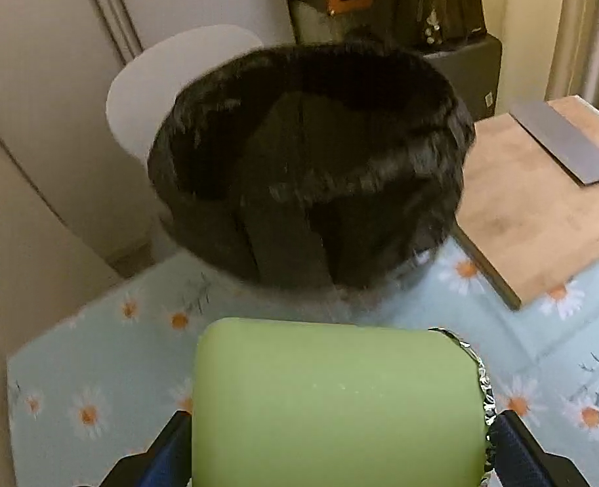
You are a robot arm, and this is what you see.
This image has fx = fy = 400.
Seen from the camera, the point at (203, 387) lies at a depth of 97 mm.
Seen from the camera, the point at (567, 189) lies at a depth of 402 mm.
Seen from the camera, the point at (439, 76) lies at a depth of 292 mm.
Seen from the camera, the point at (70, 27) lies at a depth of 904 mm.
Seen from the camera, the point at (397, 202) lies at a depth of 218 mm.
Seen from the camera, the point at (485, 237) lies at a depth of 383 mm.
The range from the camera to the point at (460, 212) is 409 mm.
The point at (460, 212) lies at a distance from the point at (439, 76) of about 167 mm.
